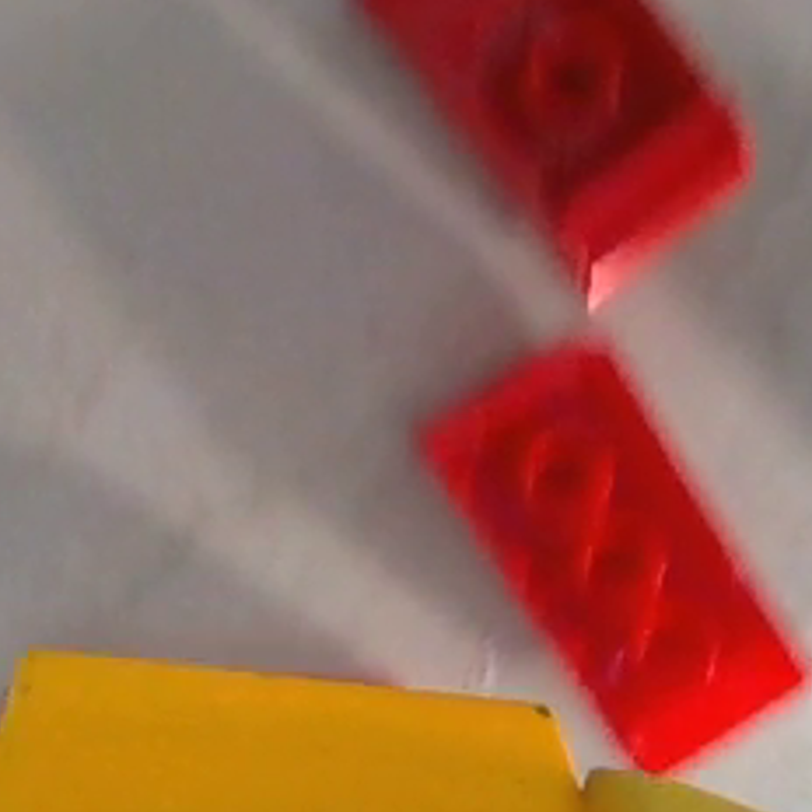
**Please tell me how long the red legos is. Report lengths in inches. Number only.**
2.6

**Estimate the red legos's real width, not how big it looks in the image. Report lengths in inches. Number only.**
1.2

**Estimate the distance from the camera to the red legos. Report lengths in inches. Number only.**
8.1

